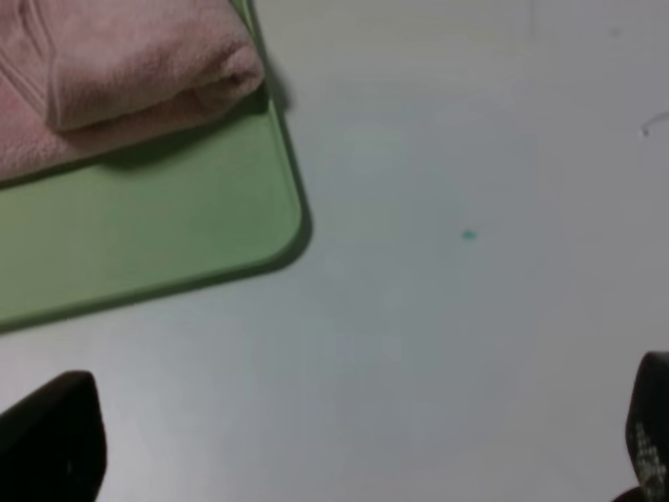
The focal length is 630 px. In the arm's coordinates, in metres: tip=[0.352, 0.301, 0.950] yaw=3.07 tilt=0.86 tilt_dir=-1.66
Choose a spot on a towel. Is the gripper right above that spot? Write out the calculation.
Towel: pixel (116, 72)
Spot straight below the gripper: below the picture
Error right in the picture ≈ -0.125 m
Error up in the picture ≈ 0.227 m
Picture right, in the arm's axes = (cos(yaw), sin(yaw)) = (cos(3.07), sin(3.07)) = (-0.997, 0.072)
Picture up, in the arm's axes = (-sin(yaw), cos(yaw)) = (-0.072, -0.997)
Move = error right × picture right + error up × picture up = -0.125 × (-0.997, 0.072) + 0.227 × (-0.072, -0.997) = (0.108, -0.235) m
New position = tip + move = (0.352, 0.301) + (0.108, -0.235) = (0.460, 0.066) m
Distance to move = √(0.108² + (-0.235)²) = 0.259 m
Lined up (within 0.02 m)? 0.259 ≥ 0.02, so no
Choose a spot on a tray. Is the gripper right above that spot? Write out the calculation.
Tray: pixel (158, 229)
Spot straight below the gripper: below the picture
Error right in the picture ≈ -0.107 m
Error up in the picture ≈ 0.157 m
Picture right, in the arm's axes = (cos(yaw), sin(yaw)) = (cos(3.07), sin(3.07)) = (-0.997, 0.072)
Picture up, in the arm's axes = (-sin(yaw), cos(yaw)) = (-0.072, -0.997)
Move = error right × picture right + error up × picture up = -0.107 × (-0.997, 0.072) + 0.157 × (-0.072, -0.997) = (0.095, -0.164) m
New position = tip + move = (0.352, 0.301) + (0.095, -0.164) = (0.447, 0.137) m
Distance to move = √(0.095² + (-0.164)²) = 0.190 m
Lined up (within 0.02 m)? 0.190 ≥ 0.02, so no
